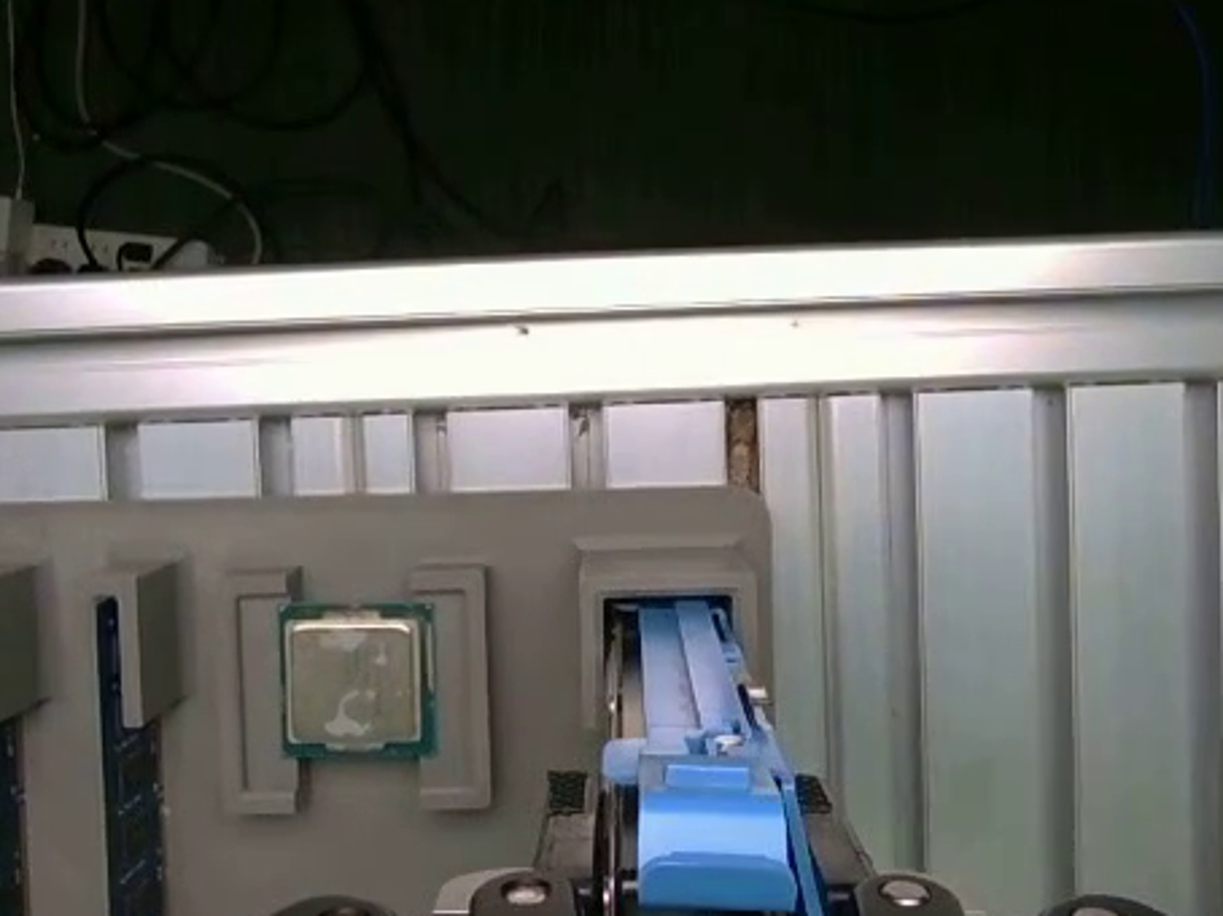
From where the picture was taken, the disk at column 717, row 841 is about 0.117 m away.
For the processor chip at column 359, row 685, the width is 0.036 m.
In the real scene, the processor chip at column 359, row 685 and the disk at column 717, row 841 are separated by 0.157 m, point to point.
